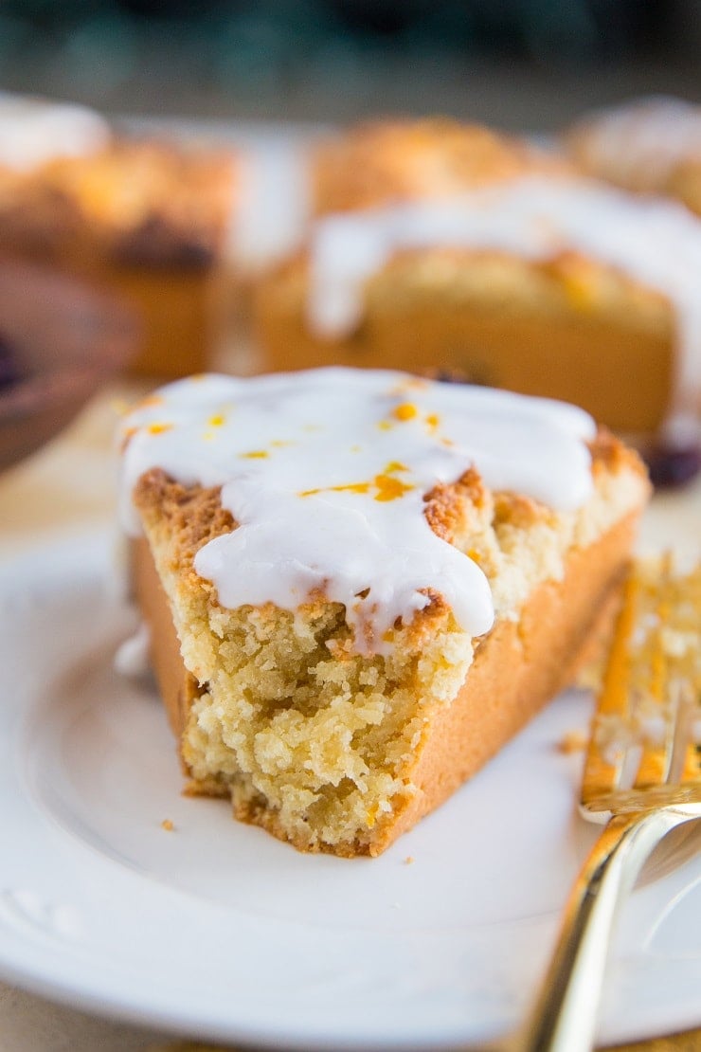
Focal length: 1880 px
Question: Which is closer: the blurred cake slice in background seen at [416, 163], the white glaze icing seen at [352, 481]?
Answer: white glaze icing

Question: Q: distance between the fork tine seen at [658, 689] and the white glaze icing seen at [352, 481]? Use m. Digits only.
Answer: 0.061

